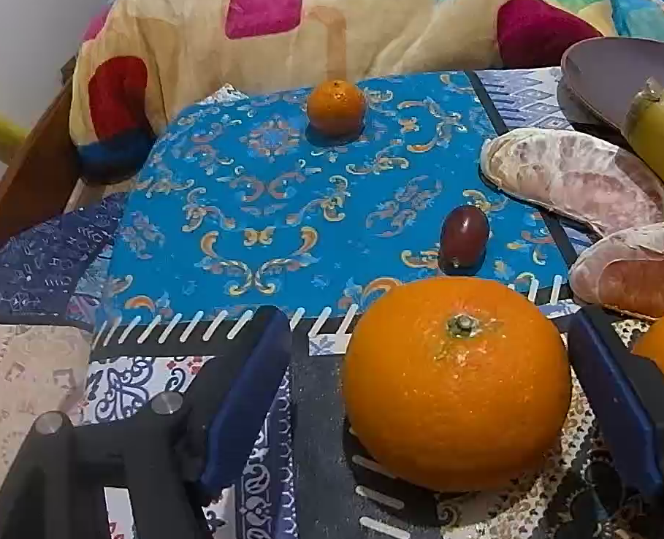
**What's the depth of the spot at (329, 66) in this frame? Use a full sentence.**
The spot at (329, 66) lies at roughly 16.8 in from the camera.

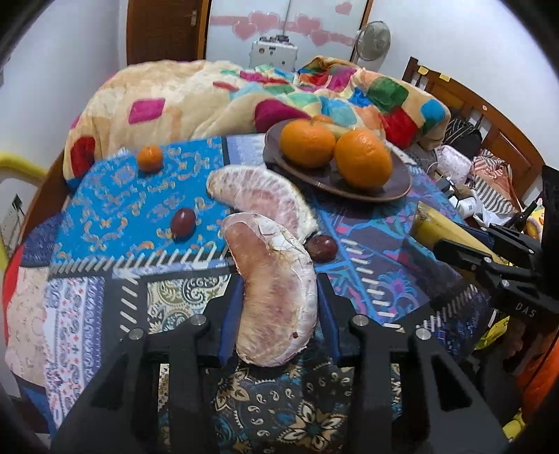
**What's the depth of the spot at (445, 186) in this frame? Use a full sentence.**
The spot at (445, 186) lies at roughly 23.0 in from the camera.

